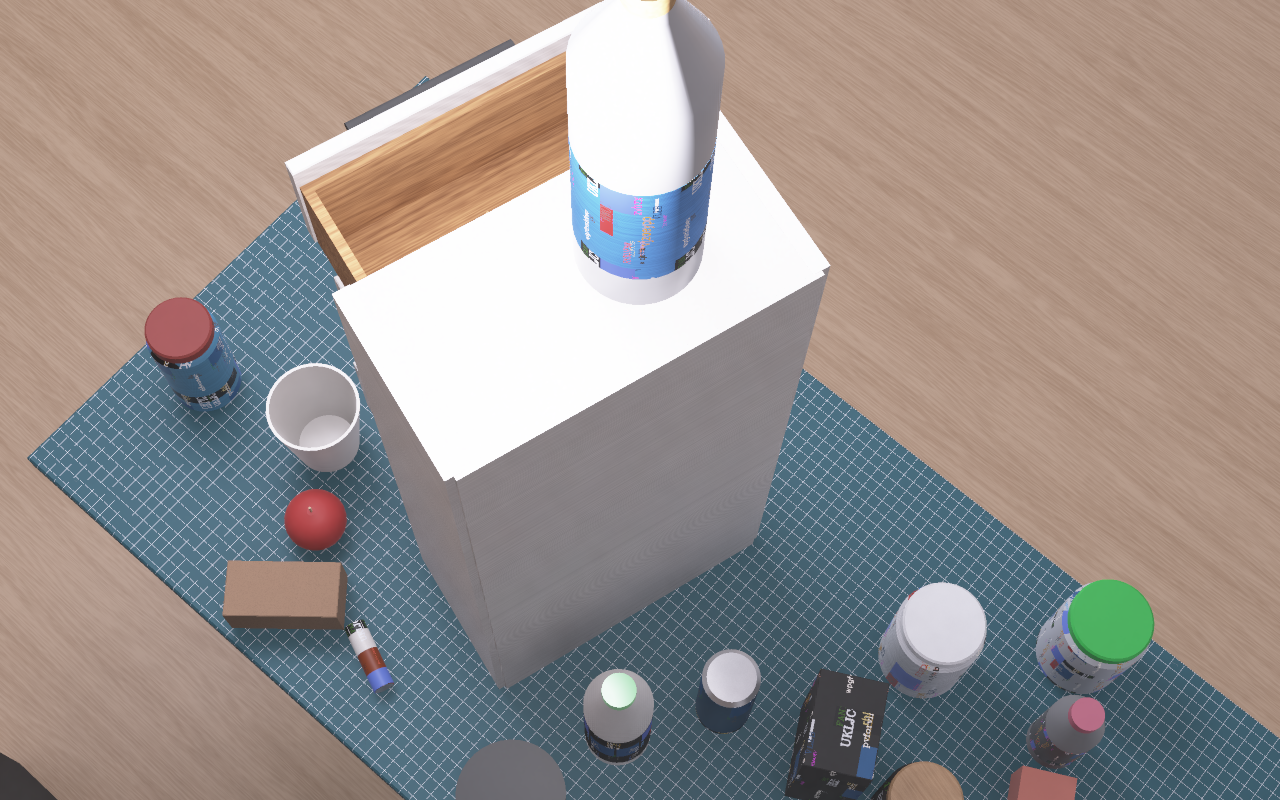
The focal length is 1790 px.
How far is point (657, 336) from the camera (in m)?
1.18
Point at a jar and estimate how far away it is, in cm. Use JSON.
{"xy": [932, 640], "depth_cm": 161.5}
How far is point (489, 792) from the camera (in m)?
1.69
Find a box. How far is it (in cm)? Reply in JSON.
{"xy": [285, 595], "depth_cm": 170.9}
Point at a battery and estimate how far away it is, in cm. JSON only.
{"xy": [369, 656], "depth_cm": 171.9}
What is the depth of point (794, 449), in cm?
182.5
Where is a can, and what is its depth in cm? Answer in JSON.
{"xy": [727, 691], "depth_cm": 159.8}
